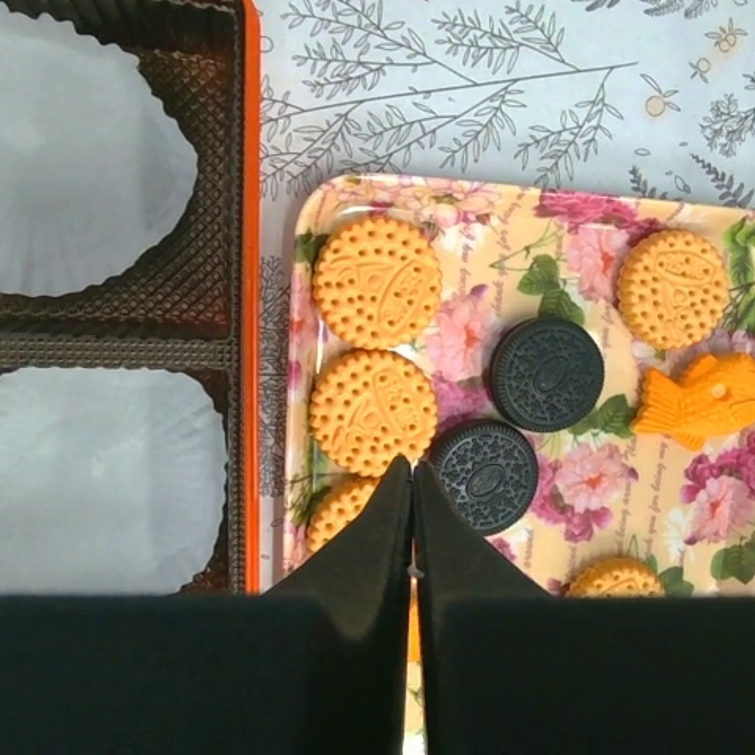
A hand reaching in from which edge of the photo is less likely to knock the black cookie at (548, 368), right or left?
Left.
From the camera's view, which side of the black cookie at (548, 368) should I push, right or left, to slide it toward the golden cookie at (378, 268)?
Right.
